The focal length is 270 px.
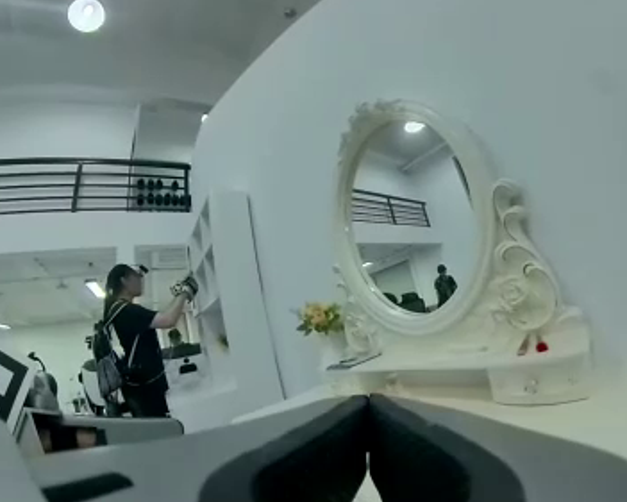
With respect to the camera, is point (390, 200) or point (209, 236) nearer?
point (390, 200)

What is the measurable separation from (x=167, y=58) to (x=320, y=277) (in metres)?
4.956

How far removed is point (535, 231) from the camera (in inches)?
16.82

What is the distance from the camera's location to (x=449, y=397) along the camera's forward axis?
48.0 centimetres

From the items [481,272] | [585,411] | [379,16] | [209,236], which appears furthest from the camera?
[209,236]

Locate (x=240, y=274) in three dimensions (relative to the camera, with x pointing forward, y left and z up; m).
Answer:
(1.520, 0.411, -0.127)

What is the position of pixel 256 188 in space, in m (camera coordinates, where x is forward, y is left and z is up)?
(1.605, 0.342, 0.368)

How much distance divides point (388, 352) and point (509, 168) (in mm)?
583

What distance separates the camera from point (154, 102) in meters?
4.014

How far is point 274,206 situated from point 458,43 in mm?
1069

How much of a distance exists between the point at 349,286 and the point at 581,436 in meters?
0.711

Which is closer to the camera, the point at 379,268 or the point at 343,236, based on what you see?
the point at 379,268

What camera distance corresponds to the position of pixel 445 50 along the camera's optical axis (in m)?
0.574

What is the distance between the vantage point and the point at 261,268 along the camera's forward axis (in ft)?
5.079

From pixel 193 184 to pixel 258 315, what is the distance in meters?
2.485

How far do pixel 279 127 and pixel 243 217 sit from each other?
0.567m

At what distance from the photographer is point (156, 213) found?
3.162 m

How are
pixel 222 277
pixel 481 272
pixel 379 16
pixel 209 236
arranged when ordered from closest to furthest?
pixel 481 272 < pixel 379 16 < pixel 222 277 < pixel 209 236

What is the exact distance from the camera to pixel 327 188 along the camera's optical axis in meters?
1.016

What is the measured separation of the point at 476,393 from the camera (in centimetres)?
43.9

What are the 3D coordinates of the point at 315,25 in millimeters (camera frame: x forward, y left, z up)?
(1121, 38, 1093)

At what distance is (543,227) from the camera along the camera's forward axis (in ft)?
1.348

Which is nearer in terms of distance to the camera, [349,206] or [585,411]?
[585,411]
